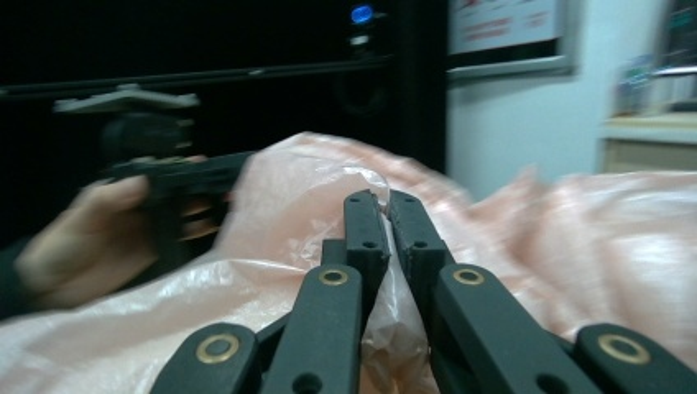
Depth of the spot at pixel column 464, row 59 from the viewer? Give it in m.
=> Estimated at 1.669 m.
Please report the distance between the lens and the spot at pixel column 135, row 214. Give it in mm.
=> It's 268 mm away.
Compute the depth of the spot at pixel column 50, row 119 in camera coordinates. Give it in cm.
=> Estimated at 104.3 cm.
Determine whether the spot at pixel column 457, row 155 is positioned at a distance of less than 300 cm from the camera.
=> Yes.
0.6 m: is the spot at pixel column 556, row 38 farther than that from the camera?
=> Yes.
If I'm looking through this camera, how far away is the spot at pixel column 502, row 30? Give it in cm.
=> Around 150.1 cm.
